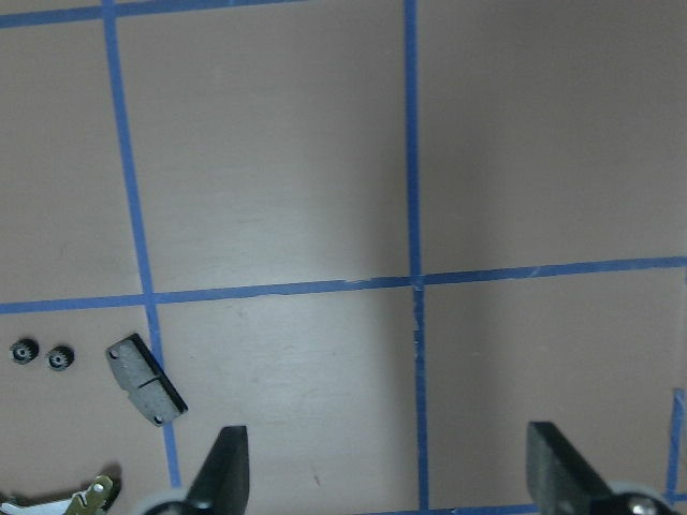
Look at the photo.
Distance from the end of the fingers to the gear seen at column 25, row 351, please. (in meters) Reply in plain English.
It's 0.424 meters.
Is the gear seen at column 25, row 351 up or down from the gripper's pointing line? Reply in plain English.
The gripper should go down.
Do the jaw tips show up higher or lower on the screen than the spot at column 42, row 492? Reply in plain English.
The jaw tips are higher in the shot.
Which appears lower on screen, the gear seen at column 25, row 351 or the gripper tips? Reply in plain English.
In the image, the gripper tips appear lower than the gear seen at column 25, row 351.
